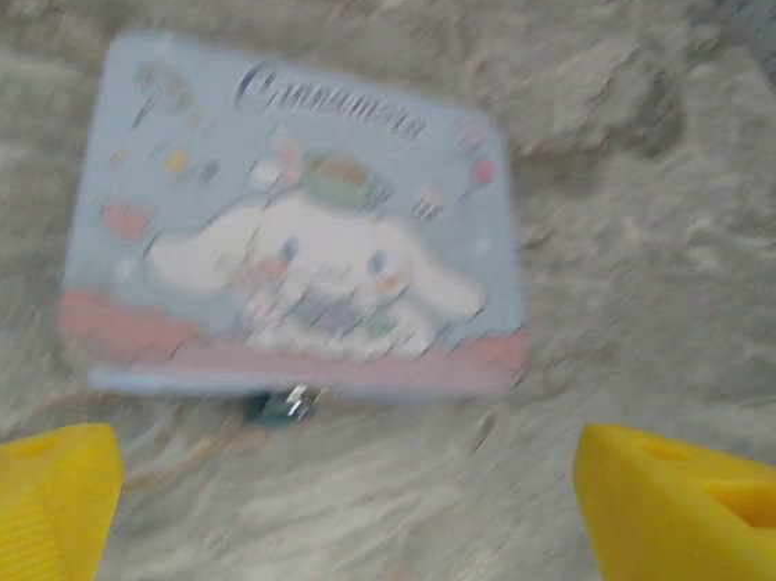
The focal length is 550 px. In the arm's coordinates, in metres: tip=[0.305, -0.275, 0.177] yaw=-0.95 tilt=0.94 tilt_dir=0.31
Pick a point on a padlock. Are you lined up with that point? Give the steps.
Padlock: at (285, 404)
Spot straight below the gripper: (193, 474)
Offset right in the picture ≈ 0.037 m
Offset up in the picture ≈ 0.030 m
Picture right, in the arm's axes = (cos(yaw), sin(yaw)) = (cos(-0.95), sin(-0.95)) = (0.582, -0.813)
Picture up, in the arm's axes = (-sin(yaw), cos(yaw)) = (0.813, 0.582)
Move = offset right × picture right + offset up × picture up = 0.037 × (0.582, -0.813) + 0.030 × (0.813, 0.582) = (0.046, -0.013) m
Target = tip + move = (0.305, -0.275) + (0.046, -0.013) = (0.351, -0.288) m
Distance to move = √(0.046² + (-0.013)²) = 0.048 m
Lined up (within 0.02 m)? 0.048 ≥ 0.02, so no
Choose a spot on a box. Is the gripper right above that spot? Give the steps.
Box: at (303, 97)
Spot straight below the gripper: (193, 474)
Offset right in the picture ≈ 0.016 m
Offset up in the picture ≈ 0.140 m
Picture right, in the arm's axes = (cos(yaw), sin(yaw)) = (cos(-0.95), sin(-0.95)) = (0.582, -0.813)
Picture up, in the arm's axes = (-sin(yaw), cos(yaw)) = (0.813, 0.582)
Move = offset right × picture right + offset up × picture up = 0.016 × (0.582, -0.813) + 0.140 × (0.813, 0.582) = (0.123, 0.068) m
Target = tip + move = (0.305, -0.275) + (0.123, 0.068) = (0.428, -0.207) m
Distance to move = √(0.123² + 0.068²) = 0.141 m
Lined up (within 0.02 m)? 0.141 ≥ 0.02, so no
